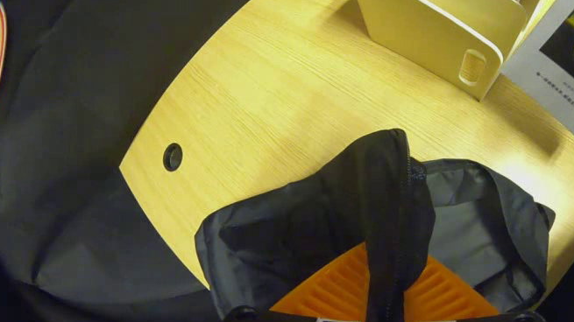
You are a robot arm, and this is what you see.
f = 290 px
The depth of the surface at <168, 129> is 53.8 centimetres.
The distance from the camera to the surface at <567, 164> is 24.2 centimetres.
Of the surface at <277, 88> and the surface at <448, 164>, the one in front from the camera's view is the surface at <448, 164>.
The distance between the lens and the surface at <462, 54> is 25.0 centimetres.
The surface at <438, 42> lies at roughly 26.5 centimetres from the camera.
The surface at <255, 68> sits 47.7 centimetres from the camera.
